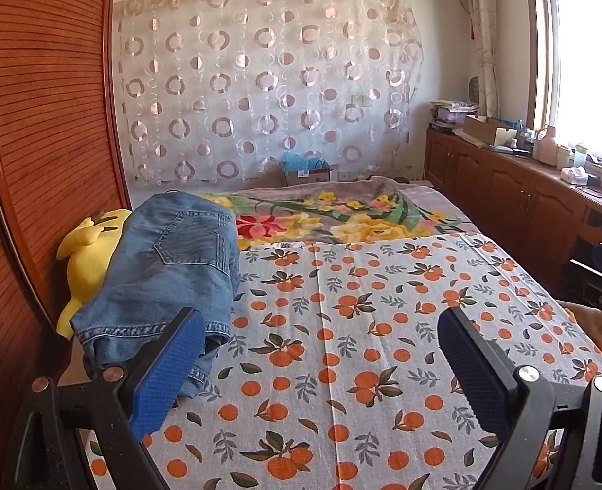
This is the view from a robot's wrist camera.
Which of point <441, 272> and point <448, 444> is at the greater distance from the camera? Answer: Point <441, 272>
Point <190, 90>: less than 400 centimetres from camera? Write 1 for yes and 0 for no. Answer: 1
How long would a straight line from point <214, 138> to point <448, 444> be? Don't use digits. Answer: Two hundred two centimetres
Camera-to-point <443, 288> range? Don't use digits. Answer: Forty centimetres
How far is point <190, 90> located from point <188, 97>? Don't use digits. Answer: Five centimetres
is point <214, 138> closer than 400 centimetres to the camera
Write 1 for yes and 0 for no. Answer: 1
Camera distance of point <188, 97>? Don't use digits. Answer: One hundred seventy centimetres
